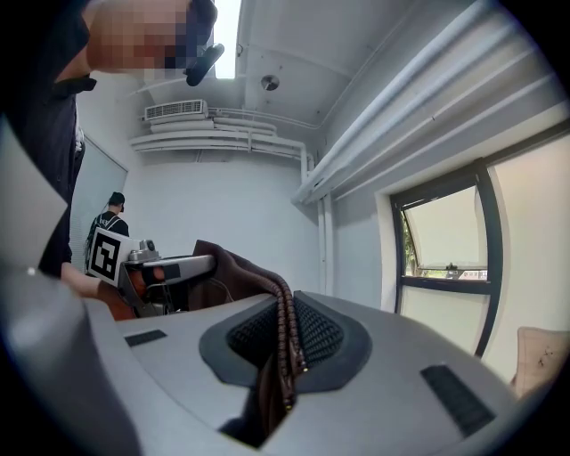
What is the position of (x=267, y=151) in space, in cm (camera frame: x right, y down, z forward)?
(-30.6, -118.1, 194.9)

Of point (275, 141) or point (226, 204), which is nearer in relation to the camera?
point (275, 141)

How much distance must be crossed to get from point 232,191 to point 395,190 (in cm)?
217.2

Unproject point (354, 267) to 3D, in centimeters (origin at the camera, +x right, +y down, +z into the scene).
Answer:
(82.6, 50.3, 153.1)

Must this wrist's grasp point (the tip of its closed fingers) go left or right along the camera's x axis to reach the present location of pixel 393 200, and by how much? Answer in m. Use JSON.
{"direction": "right", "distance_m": 1.172}

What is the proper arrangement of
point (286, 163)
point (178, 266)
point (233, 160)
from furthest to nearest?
point (286, 163)
point (233, 160)
point (178, 266)

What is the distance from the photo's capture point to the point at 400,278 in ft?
3.679

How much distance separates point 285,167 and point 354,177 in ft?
4.151

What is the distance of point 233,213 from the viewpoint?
1.963 meters

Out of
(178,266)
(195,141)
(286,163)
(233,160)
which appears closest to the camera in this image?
(178,266)

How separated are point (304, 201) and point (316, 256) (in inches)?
36.45

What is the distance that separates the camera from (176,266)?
154mm

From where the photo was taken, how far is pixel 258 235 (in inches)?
78.97

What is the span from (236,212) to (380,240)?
6.245 ft

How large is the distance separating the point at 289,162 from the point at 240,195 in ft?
3.551

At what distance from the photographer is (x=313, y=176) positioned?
4.552 feet

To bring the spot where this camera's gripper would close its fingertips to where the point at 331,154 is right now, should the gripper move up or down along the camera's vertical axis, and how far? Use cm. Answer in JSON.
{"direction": "up", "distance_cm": 66.8}

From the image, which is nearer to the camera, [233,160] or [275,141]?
[275,141]

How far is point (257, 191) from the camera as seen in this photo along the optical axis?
6.917 feet

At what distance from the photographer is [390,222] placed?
122.4 centimetres

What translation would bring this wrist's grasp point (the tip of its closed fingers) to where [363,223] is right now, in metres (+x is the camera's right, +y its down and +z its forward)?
(0.874, -0.086, 1.299)

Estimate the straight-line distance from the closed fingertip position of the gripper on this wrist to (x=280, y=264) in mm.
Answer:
1985

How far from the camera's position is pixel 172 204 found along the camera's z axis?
1.736 metres

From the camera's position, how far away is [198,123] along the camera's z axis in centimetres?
139.5

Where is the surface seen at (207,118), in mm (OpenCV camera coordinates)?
(-1133, -1549, 1458)

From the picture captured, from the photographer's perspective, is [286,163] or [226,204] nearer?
[226,204]

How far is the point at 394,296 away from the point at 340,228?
1.091 metres
